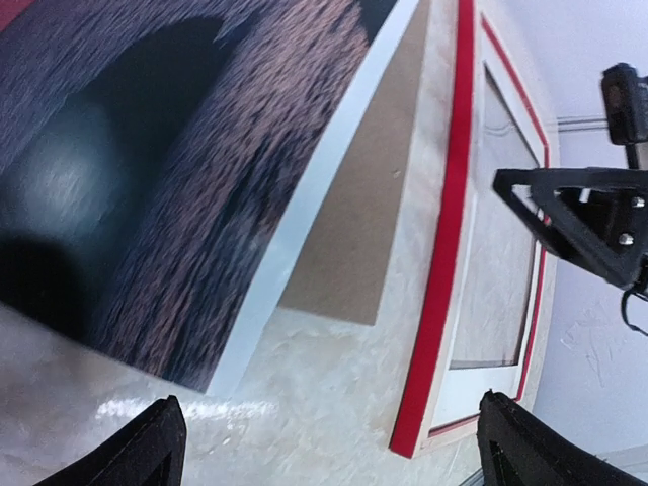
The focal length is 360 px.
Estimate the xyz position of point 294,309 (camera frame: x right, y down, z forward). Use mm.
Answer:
(-14, 30, 160)

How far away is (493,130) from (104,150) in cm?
37.0

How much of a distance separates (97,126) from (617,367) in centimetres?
89.8

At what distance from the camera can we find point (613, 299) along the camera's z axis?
604 mm

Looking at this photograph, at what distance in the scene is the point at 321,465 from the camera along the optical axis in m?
0.182

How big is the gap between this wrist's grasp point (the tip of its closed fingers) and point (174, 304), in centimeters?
6.7

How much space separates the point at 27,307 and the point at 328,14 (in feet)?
0.636

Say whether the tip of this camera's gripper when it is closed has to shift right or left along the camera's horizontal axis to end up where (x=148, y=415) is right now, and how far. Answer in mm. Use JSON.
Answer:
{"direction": "left", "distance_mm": 48}

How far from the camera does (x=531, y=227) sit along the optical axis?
223 millimetres

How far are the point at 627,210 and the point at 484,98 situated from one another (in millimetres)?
230

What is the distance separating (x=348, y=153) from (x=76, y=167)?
5.08 inches

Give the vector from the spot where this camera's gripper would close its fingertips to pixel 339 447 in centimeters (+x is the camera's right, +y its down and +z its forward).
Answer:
(0.7, 7.2, 9.8)

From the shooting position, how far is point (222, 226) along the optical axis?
134mm

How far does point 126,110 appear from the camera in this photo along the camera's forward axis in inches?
4.12

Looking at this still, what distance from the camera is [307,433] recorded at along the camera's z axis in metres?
0.174

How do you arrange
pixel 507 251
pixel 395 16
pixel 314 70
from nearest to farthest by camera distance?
pixel 314 70 → pixel 395 16 → pixel 507 251

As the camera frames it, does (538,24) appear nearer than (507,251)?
No

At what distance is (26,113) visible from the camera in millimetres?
80

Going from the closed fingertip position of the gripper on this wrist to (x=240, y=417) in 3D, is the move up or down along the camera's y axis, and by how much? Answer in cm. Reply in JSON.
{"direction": "down", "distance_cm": 2.8}

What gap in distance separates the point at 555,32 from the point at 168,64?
2.264ft

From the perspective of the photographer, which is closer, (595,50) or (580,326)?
(595,50)

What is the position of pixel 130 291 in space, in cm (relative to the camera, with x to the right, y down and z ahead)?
(-6.6, 1.6, 10.8)

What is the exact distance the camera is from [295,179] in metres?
0.158

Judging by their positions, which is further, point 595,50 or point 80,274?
point 595,50

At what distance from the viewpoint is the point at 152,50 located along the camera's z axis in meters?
0.109

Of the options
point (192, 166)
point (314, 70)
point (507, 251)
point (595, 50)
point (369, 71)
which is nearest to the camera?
point (192, 166)

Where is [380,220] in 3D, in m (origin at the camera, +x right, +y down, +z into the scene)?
(0.031, -0.013, 0.201)
